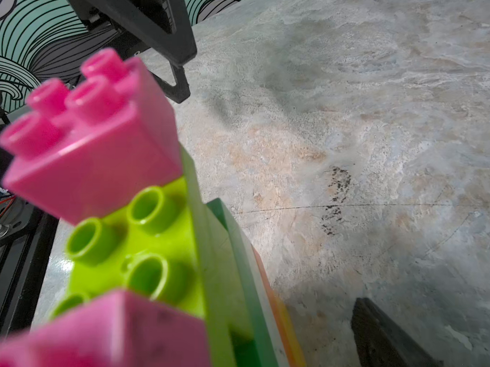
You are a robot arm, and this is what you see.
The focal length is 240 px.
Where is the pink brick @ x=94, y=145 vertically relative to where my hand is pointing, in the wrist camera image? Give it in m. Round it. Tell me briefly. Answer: Shift 0.07 m up to line up.
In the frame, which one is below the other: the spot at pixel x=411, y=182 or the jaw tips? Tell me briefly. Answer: In the frame, the jaw tips are below the spot at pixel x=411, y=182.
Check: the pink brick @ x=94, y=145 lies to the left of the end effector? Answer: Yes
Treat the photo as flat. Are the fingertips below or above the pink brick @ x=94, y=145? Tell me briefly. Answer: The fingertips appear below the pink brick @ x=94, y=145 in the photo.
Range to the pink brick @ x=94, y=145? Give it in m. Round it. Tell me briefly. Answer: The camera is 0.05 m from the pink brick @ x=94, y=145.
